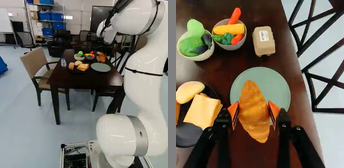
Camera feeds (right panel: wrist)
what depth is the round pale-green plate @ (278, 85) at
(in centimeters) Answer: In this image, the depth of the round pale-green plate @ (278, 85) is roughly 38.2 cm.
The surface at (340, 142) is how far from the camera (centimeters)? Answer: The camera is separated from the surface at (340, 142) by 98.0 cm.
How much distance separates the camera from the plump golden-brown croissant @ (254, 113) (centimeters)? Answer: In camera coordinates, the plump golden-brown croissant @ (254, 113) has a depth of 15.2 cm.
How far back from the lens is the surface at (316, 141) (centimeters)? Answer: Looking through the camera, the surface at (316, 141) is about 32.8 cm away.
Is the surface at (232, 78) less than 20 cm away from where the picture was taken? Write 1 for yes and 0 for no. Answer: 0
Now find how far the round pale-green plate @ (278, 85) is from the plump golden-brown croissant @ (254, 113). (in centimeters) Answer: The distance from the plump golden-brown croissant @ (254, 113) to the round pale-green plate @ (278, 85) is 25.1 cm.
